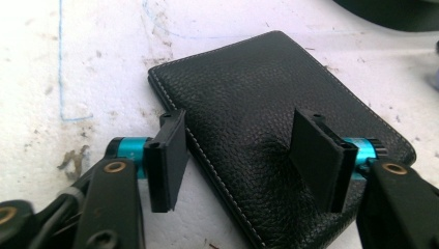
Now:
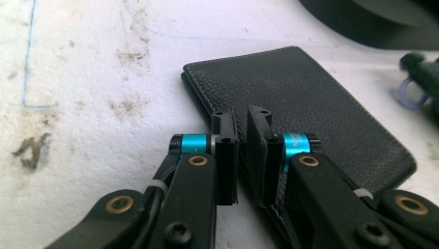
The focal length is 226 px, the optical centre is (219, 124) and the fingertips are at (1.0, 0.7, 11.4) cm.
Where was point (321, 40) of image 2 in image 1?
[346, 29]
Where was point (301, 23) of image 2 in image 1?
[324, 11]
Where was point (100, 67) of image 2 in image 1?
[128, 76]
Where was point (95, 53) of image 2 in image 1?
[122, 61]
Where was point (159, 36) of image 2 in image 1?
[182, 39]
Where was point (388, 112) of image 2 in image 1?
[425, 101]
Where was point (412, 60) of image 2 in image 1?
out of view
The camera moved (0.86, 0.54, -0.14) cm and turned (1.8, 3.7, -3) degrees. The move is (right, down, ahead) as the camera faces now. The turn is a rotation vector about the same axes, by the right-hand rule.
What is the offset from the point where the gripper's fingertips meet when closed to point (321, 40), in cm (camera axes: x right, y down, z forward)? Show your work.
Match in image 1: (346, 29)
Lens distortion: small
Corrected for the turn = (346, 29) rotated by (-1.8, -3.7, 3) degrees = (330, 46)
Parallax in x = 330 - 321 = 9 px, too small to triangulate
Depth ≈ 21.4 cm
Right of the camera = (x - centre x) · depth / focal length = (321 - 219) · 21.4 / 226 = 9.7 cm
Down from the camera = (y - centre y) · depth / focal length = (40 - 124) · 21.4 / 226 = -8.0 cm
Offset = (right, down, depth) - fingertips = (9.7, -8.0, 21.4) - (1.0, 0.7, 11.4) = (8.7, -8.7, 10.0) cm
Between the fingers? no
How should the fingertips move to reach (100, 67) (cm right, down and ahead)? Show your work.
Match in image 1: (128, 76)
Lens distortion: small
Corrected for the turn = (128, 76) rotated by (-1.8, -3.7, 3) degrees = (114, 77)
Parallax in x = 114 - 100 = 14 px
Pixels from centre = 114 - 219 = -105 px
Depth = (focal length · move right - pixels from centre · move ahead) / parallax = (226 · 0.86 - (-105) · (-0.14)) / 14 = (194.36 - 14.7) / 14 = 179.66 / 14 = 12.8 cm
Right of the camera = (x - centre x) · depth / focal length = (100 - 219) · 12.8 / 226 = -6.7 cm
Down from the camera = (y - centre y) · depth / focal length = (67 - 124) · 12.8 / 226 = -3.2 cm
Offset = (right, down, depth) - fingertips = (-6.7, -3.2, 12.8) - (1.0, 0.7, 11.4) = (-7.7, -3.9, 1.4) cm
Between the fingers? no
